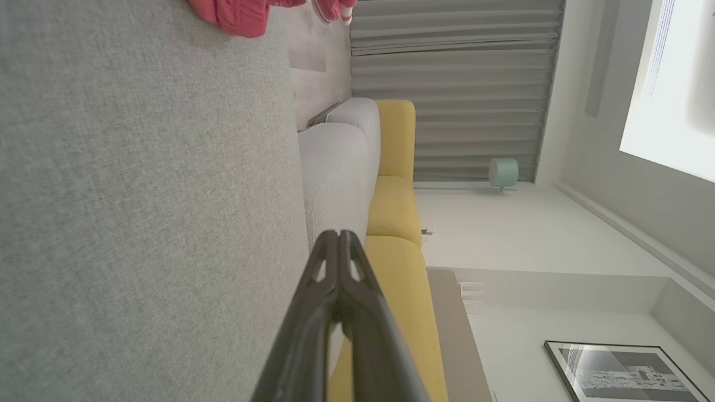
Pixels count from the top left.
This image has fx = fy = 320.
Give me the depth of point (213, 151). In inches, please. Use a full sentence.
Seen from the camera, point (213, 151) lies at a depth of 8 inches.
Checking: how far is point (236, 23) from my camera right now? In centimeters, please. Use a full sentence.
Point (236, 23) sits 18 centimeters from the camera.
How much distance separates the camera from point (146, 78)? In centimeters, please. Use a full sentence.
In this image, the depth of point (146, 78) is roughly 14 centimeters.
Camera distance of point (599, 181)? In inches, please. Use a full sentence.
Point (599, 181) appears at a camera distance of 110 inches.
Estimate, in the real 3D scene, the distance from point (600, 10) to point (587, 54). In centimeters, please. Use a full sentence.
Point (587, 54) lies at a distance from point (600, 10) of about 34 centimeters.
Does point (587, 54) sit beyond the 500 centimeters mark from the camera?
No
